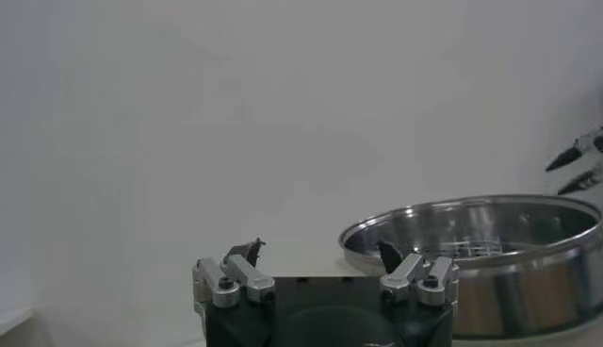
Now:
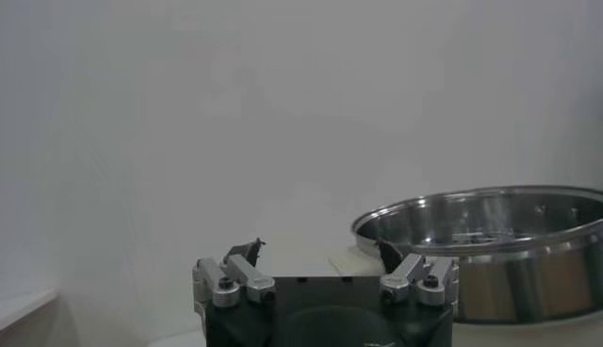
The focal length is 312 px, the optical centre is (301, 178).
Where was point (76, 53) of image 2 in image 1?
[56, 62]
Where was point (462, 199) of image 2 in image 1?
[448, 208]
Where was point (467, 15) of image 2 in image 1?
[451, 25]
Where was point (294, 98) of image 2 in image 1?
[281, 107]
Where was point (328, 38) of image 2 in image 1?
[314, 47]
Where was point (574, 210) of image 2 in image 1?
[557, 219]
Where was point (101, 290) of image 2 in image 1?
[82, 306]
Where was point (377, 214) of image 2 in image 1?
[365, 225]
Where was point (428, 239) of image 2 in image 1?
[416, 249]
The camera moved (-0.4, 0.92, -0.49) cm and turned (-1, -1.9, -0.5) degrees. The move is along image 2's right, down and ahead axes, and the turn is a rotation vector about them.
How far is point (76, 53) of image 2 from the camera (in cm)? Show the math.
Same point in image 1: (56, 62)
Lens distortion: small
With the camera's turn undone = (56, 62) rotated by (1, 1.9, 0.5) degrees = (72, 57)
Disparity in x = 72 - 76 = -4 px, too small to triangulate
Depth by eye ≈ 60.7 cm
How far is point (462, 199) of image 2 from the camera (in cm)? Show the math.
Same point in image 1: (448, 208)
Lens distortion: small
With the camera's turn undone = (448, 208) rotated by (1, 1.9, 0.5) degrees = (460, 204)
Disparity in y = 204 - 199 = 5 px, too small to triangulate
Depth by eye ≈ 52.3 cm
